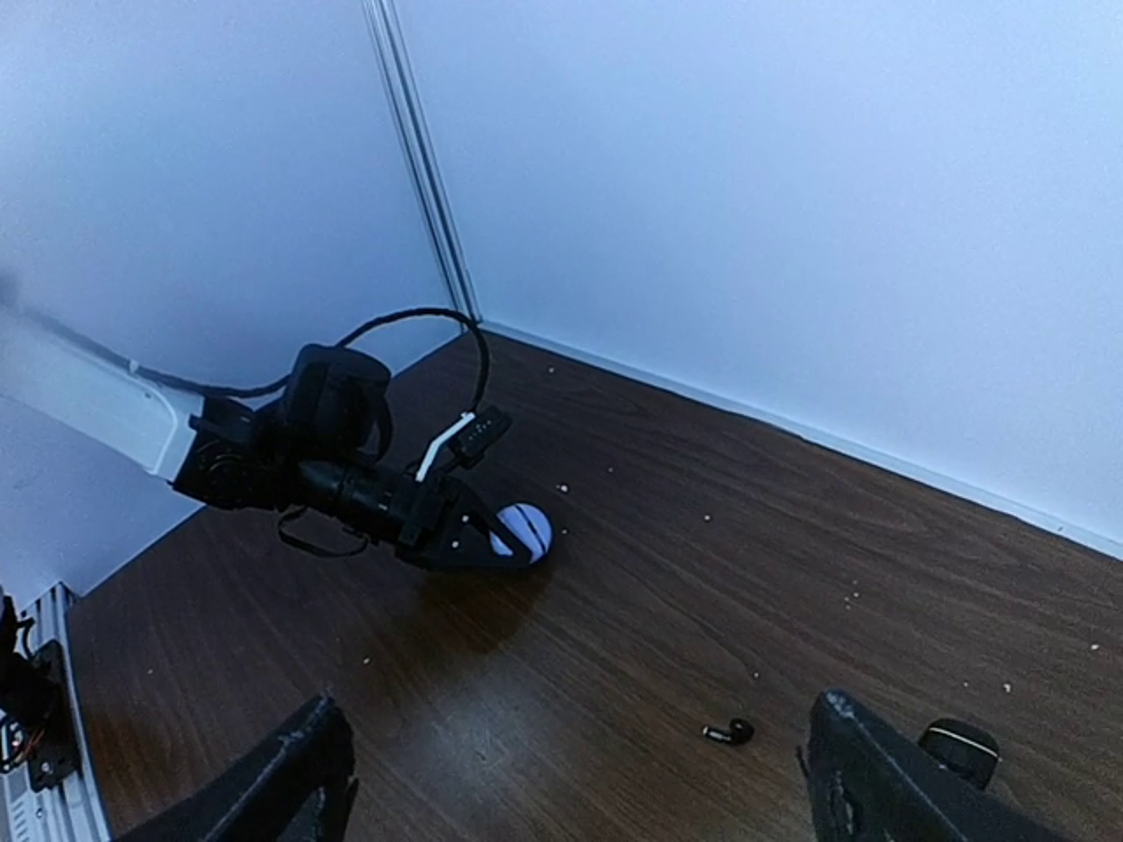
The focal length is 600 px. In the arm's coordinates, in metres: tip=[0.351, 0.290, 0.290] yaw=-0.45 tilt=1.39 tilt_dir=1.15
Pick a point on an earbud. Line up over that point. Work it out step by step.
Earbud: at (729, 730)
Going straight down, the gripper lands: below the image
Gap right in the image ≈ 0.047 m
Gap up in the image ≈ 0.118 m
Image right, in the arm's axes = (cos(yaw), sin(yaw)) = (cos(-0.45), sin(-0.45)) = (0.900, -0.435)
Image up, in the arm's axes = (-sin(yaw), cos(yaw)) = (0.435, 0.900)
Move = gap right * image right + gap up * image up = 0.047 * (0.900, -0.435) + 0.118 * (0.435, 0.900) = (0.094, 0.086) m
Target = tip + move = (0.351, 0.290) + (0.094, 0.086) = (0.445, 0.376) m
Distance to move = sqrt(0.094^2 + 0.086^2) = 0.127 m
Lined up already (within 0.02 m)? 0.127 >= 0.02, so no
